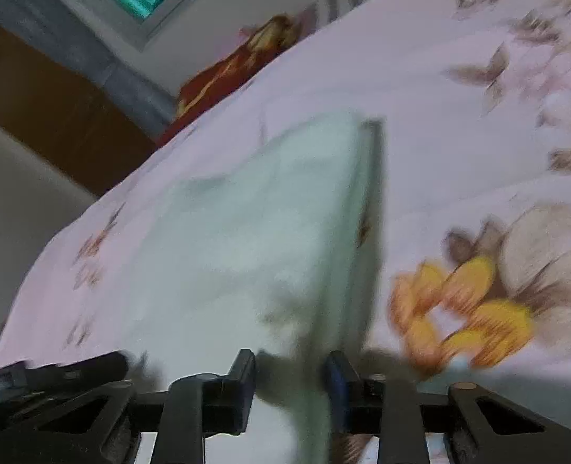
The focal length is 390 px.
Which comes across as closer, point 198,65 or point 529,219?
point 529,219

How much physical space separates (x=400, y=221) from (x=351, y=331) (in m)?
0.066

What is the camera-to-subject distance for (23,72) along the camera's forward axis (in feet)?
5.730

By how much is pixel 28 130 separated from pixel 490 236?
2.643m

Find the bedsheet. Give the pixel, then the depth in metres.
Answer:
(526,138), 0.168 metres

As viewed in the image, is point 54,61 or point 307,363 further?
point 54,61

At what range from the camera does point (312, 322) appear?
0.143 metres

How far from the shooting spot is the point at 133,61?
5.895 ft

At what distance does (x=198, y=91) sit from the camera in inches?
54.59

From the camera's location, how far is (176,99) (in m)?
1.934

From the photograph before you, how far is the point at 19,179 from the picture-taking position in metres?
2.160

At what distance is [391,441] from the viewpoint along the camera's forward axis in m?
0.063

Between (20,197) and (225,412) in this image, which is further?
(20,197)

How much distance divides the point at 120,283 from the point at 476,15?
41.8cm

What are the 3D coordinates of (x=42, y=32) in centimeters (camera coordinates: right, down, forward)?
(-118.7, -101.4, 148.7)

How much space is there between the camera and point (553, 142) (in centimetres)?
15.5

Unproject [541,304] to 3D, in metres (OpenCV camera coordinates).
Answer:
(0.097, 0.025, 0.124)

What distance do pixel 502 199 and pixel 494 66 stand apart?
0.107m
